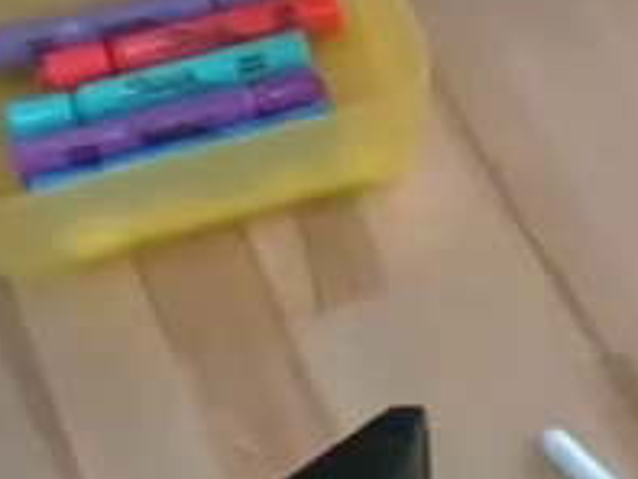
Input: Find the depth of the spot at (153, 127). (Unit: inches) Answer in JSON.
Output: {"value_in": 17.3}
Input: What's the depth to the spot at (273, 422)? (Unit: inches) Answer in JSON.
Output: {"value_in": 15.7}
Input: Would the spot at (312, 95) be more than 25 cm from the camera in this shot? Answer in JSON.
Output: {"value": true}
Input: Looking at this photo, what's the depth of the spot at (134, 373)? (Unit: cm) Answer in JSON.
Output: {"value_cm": 41.4}
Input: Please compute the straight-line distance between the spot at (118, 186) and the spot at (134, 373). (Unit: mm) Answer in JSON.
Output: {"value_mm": 72}
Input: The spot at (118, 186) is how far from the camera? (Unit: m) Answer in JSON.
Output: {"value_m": 0.389}
